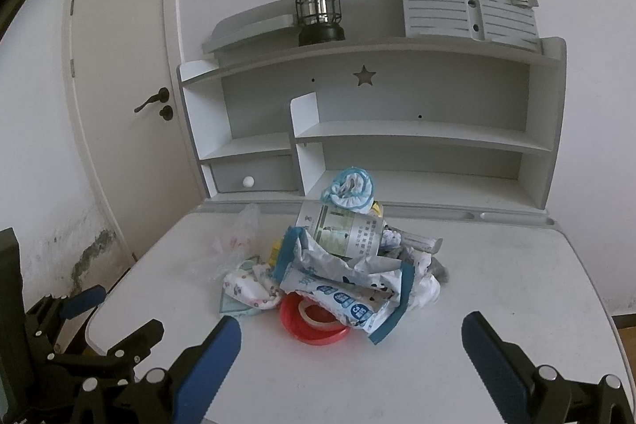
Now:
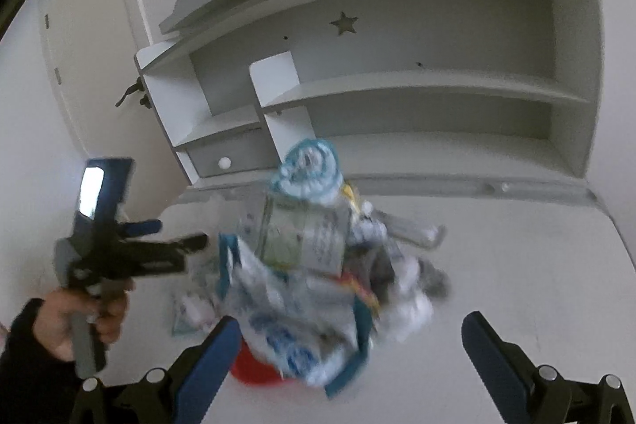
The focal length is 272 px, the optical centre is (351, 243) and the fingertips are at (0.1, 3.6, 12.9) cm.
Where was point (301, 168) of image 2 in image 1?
[347, 188]
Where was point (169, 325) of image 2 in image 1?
[216, 306]
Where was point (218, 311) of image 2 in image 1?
[272, 290]
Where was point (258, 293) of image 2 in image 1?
[327, 267]
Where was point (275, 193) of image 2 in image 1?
[327, 204]
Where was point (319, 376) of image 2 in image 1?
[371, 324]
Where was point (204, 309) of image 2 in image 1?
[257, 290]
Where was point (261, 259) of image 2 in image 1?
[323, 247]
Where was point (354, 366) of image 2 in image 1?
[394, 318]
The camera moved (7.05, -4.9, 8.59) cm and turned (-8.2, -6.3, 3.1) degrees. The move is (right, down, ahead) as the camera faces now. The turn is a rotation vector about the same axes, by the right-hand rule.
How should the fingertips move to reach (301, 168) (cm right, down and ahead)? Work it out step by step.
Match in image 1: (347, 188)
Lens distortion: small
Without the rotation = (347, 188) rotated by (8.2, 6.3, -3.1) degrees = (373, 145)
Parallax in x = 373 - 301 = 72 px
Pixels from centre = 373 - 351 = 22 px
Depth = (focal length · move right - pixels from centre · move ahead) / parallax = (272 · 7.05 - 22 · 8.59) / 72 = (1917.6 - 188.98) / 72 = 1728.62 / 72 = 24.0 cm
Right of the camera ≈ -4.5 cm
Down from the camera ≈ -6.9 cm
Offset = (right, down, depth) - fingertips = (-4.5, -6.9, 24.0) - (0.1, 3.6, 12.9) = (-4.6, -10.5, 11.1) cm
Between the fingers? no
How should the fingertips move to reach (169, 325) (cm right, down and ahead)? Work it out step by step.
Match in image 1: (216, 306)
Lens distortion: too large to triangulate
Depth by eye ≈ 25.5 cm
Right of the camera ≈ -21.2 cm
Down from the camera ≈ 9.6 cm
Offset = (right, down, depth) - fingertips = (-21.2, 9.6, 25.5) - (0.1, 3.6, 12.9) = (-21.3, 6.0, 12.6) cm
Between the fingers? no
